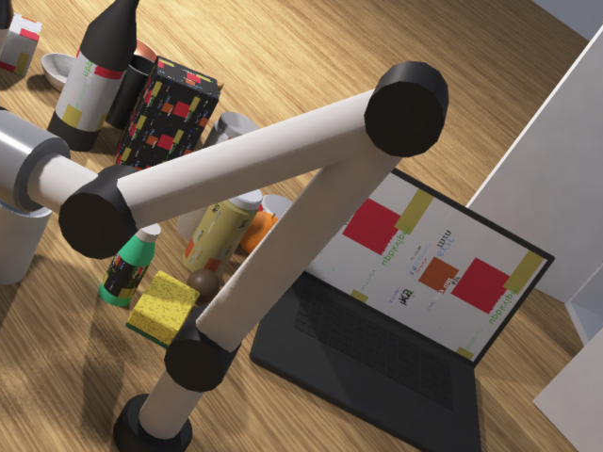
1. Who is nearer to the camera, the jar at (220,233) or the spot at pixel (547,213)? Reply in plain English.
The closer one is the jar at (220,233).
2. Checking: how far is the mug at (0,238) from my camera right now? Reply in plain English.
It's about 89.5 centimetres away.
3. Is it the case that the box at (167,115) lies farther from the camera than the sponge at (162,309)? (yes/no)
Yes.
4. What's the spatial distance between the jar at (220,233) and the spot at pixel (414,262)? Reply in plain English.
Best guess: 32.3 centimetres.
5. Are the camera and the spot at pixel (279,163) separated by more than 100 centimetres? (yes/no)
No.
